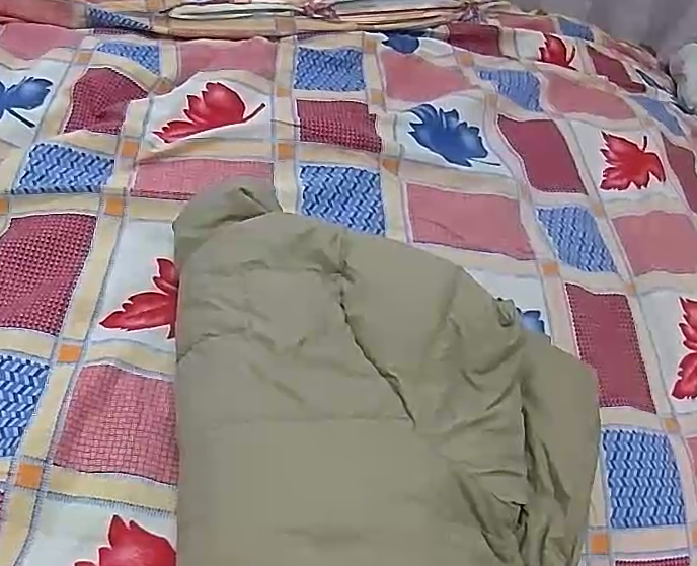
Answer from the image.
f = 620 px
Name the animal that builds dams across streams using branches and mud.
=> The beaver
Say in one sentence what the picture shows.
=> The picture shows a puffy olive-khaki piece of clothing or fabric lying on a brightly patterned bedspread.
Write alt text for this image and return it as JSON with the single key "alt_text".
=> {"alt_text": "A folded khaki padded garment on a colourful patchwork-print cover with red and blue leaves"}
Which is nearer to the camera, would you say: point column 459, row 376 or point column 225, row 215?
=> Point column 459, row 376
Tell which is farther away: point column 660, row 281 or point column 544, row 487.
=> Point column 660, row 281
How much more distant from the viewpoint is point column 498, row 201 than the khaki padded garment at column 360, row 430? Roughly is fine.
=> 36 cm
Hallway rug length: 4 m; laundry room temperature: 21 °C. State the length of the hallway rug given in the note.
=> 4 m
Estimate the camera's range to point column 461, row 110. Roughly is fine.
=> 82 cm
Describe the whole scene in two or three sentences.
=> A khaki, padded fabric item, which looks like a folded jacket, lies on a bed-like surface. The cover beneath it has a patchwork print of red, pink and blue blocks with red and blue leaves. More folded or bunched patterned fabric can be seen along the far edge.
